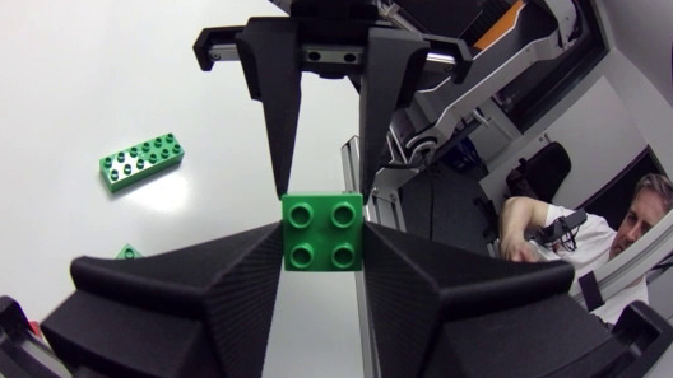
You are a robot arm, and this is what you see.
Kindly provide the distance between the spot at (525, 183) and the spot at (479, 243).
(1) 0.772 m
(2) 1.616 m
(1)
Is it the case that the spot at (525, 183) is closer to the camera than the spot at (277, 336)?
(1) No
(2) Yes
(1)
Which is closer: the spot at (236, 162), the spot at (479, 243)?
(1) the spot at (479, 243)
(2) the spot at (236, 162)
(2)
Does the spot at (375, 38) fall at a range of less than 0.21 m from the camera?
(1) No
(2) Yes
(2)
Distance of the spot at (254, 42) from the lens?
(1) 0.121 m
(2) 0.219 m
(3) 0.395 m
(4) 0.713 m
(1)
